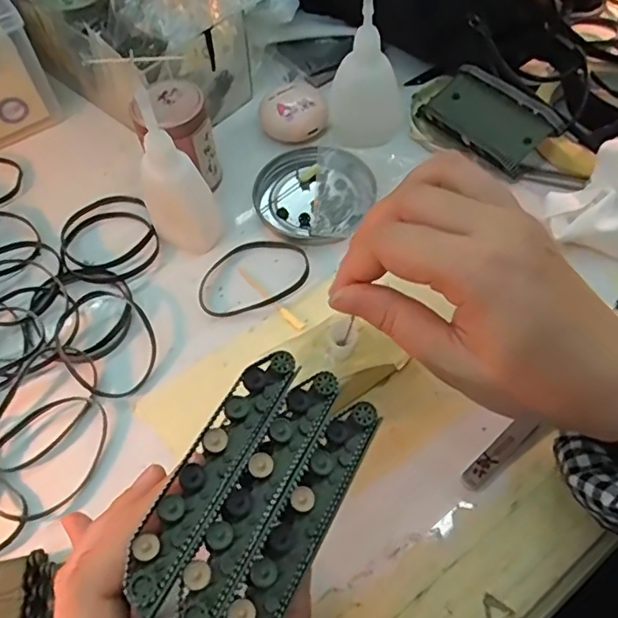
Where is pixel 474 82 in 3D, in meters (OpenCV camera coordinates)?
(0.112, -0.154, 0.382)

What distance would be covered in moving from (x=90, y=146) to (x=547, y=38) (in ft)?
1.08

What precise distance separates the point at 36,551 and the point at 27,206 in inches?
9.05

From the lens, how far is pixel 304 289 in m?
0.33

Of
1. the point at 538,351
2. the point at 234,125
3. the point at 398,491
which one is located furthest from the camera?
the point at 234,125

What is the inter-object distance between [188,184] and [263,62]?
0.17m

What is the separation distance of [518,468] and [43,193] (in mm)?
349

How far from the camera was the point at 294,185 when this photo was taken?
1.260 ft

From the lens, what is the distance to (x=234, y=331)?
326 millimetres

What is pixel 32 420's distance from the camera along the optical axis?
1.002ft

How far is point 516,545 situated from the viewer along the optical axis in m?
0.26

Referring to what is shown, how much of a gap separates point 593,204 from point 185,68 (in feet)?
0.88

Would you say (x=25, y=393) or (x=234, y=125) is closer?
(x=25, y=393)

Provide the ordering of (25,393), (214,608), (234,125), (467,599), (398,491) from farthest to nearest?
(234,125), (25,393), (398,491), (467,599), (214,608)

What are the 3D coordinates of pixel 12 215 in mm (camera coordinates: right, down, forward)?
(-198, -62, 375)

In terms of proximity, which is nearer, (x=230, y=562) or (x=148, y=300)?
(x=230, y=562)

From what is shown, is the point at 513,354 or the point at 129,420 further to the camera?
the point at 129,420

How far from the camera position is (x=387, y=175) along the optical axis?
0.38 meters

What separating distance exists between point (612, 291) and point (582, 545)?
14.8 cm

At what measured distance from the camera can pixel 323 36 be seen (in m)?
0.45

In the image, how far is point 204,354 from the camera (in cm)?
31.9

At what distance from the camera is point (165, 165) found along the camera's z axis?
30.6 cm

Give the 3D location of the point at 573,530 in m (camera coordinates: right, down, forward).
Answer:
(0.121, 0.101, 0.258)
